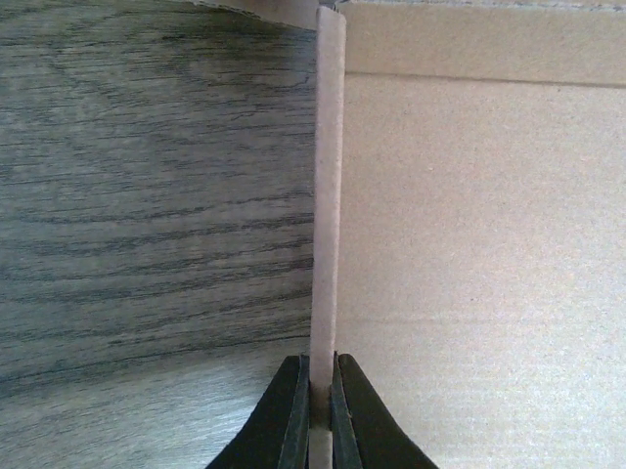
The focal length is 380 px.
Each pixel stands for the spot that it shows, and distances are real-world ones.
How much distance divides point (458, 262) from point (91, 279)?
4.84 inches

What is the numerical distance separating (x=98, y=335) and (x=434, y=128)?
0.132 metres

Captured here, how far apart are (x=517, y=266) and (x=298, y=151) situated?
9.1cm

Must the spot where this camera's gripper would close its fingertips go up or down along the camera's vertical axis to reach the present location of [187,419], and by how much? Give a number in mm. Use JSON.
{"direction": "down", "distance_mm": 32}

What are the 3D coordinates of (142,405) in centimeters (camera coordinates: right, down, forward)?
(-6.2, 6.0, 13.5)

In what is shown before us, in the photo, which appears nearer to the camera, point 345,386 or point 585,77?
point 345,386

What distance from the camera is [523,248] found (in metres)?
0.118

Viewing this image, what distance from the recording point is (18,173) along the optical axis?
128 mm

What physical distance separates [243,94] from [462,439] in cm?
14.4

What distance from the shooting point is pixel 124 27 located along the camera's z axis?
140 mm

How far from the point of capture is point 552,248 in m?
0.120

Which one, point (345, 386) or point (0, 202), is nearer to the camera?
point (345, 386)

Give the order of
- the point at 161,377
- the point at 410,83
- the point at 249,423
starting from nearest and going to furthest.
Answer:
the point at 249,423
the point at 410,83
the point at 161,377

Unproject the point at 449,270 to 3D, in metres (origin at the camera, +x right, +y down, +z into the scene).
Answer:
(0.040, 0.010, 0.115)

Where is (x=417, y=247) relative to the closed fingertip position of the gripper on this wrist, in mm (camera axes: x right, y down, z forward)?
(29, -32, 20)

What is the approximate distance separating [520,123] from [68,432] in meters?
0.179

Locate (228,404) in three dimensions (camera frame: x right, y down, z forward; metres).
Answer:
(-0.033, 0.063, 0.143)

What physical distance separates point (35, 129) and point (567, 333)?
18.9 cm

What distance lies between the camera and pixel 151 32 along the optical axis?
5.61 inches

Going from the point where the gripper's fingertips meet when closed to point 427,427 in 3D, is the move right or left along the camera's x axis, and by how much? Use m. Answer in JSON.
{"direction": "right", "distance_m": 0.033}

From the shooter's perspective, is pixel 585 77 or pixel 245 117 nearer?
pixel 585 77

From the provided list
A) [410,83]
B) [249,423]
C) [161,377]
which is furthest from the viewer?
[161,377]

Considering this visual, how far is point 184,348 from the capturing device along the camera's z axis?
0.460ft

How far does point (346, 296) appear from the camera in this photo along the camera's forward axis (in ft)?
0.373

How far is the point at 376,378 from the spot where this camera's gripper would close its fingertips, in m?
0.027

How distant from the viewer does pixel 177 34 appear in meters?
0.145

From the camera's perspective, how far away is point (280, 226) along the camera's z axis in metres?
0.153
